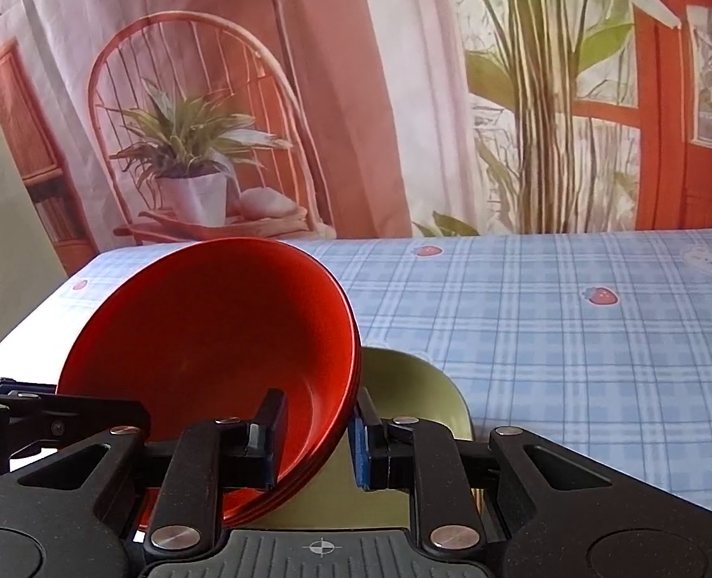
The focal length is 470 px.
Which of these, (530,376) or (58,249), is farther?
(58,249)

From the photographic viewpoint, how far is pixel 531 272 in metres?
0.413

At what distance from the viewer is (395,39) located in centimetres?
47.3

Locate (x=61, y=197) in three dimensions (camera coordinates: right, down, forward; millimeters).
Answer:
(-610, -192, 842)

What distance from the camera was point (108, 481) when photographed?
0.211 feet

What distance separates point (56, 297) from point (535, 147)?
65.5 centimetres

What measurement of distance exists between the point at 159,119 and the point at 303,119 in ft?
0.796

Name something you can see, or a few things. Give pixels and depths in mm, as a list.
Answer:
- red plates (212, 339): 172 mm
- green bowl (415, 390): 284 mm

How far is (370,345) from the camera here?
0.374 m

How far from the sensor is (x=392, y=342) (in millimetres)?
372

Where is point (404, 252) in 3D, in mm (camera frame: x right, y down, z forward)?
(51, -38, 491)

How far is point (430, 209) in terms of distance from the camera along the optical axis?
1.942 feet

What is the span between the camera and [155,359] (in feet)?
0.542

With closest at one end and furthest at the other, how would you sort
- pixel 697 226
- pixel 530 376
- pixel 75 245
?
pixel 530 376 → pixel 697 226 → pixel 75 245

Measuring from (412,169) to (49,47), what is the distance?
0.658m

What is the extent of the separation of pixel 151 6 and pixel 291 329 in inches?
23.59

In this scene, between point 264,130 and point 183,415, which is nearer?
point 183,415

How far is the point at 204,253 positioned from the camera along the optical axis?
6.58 inches
